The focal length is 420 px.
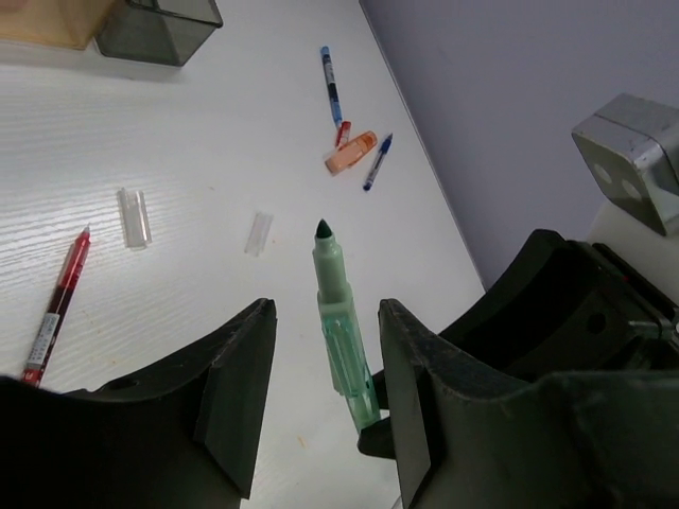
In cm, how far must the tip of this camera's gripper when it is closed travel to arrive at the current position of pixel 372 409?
6.3

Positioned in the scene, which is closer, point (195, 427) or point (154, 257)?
point (195, 427)

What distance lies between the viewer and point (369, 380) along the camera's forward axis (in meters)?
0.179

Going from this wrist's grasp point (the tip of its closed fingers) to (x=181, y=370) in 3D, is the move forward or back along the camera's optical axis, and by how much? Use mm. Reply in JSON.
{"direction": "back", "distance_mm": 67}

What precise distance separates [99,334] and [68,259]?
0.171ft

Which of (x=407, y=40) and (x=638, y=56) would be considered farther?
(x=407, y=40)

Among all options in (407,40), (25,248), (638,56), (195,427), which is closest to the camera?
(195,427)

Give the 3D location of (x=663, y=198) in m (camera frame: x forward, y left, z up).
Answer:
(0.132, -0.103, 0.020)

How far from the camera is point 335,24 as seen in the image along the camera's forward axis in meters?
0.598

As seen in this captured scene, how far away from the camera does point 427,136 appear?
741 mm

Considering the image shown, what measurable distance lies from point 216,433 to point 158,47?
350 millimetres

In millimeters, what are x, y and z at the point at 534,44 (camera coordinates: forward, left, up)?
(607, -283, 320)

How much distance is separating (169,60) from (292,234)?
18.8cm

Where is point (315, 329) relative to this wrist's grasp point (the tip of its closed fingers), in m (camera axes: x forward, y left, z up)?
(0.252, 0.020, -0.050)

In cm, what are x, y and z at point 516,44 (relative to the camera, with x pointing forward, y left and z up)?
(62.1, -26.2, 32.7)

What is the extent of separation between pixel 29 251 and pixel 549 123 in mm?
663

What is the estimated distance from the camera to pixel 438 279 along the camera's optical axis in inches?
23.52

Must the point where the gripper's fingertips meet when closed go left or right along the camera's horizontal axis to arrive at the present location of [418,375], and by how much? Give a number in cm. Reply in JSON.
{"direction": "right", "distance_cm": 2.0}

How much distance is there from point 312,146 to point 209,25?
0.569ft

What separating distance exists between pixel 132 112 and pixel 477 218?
57.7 cm

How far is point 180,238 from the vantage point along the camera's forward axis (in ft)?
1.069

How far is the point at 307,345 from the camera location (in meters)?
0.388

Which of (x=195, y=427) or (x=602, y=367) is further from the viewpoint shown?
(x=602, y=367)

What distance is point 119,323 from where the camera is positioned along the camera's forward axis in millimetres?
275

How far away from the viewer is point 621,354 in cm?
13.5

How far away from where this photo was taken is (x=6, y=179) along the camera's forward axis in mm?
253

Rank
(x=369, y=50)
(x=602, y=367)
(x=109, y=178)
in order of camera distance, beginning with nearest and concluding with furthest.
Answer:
(x=602, y=367) → (x=109, y=178) → (x=369, y=50)
